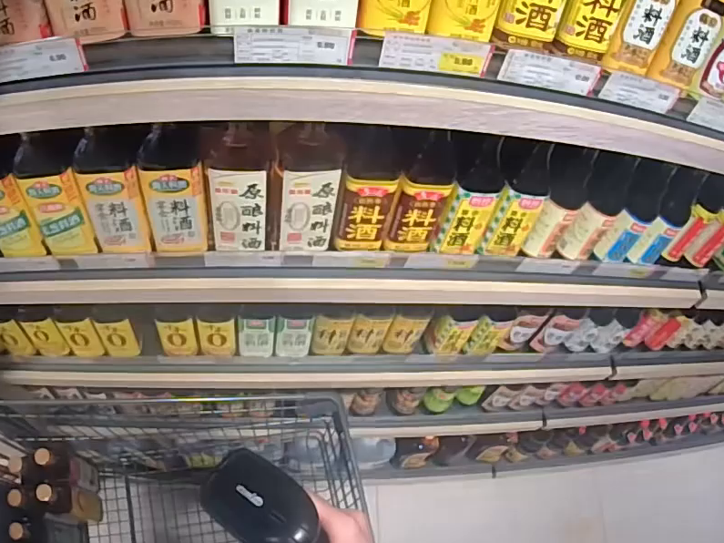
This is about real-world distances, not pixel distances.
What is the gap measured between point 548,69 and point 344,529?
0.426 m

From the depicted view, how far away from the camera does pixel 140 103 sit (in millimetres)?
423

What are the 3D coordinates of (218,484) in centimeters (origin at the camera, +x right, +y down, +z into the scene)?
(-10.8, 16.7, 40.8)

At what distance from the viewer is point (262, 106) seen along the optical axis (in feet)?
1.432

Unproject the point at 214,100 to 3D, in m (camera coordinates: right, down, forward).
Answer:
(-0.113, -0.140, 0.429)

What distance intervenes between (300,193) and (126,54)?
0.778ft

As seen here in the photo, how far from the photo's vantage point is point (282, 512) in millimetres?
395

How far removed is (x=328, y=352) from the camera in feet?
3.025

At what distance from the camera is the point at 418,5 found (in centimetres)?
41.7

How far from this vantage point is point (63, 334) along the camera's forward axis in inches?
31.11

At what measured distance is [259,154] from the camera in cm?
54.8

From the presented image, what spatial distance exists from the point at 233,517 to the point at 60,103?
372mm

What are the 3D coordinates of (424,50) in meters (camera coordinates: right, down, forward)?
(0.059, -0.182, 0.442)

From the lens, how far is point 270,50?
1.396ft

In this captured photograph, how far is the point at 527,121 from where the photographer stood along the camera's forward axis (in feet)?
1.552
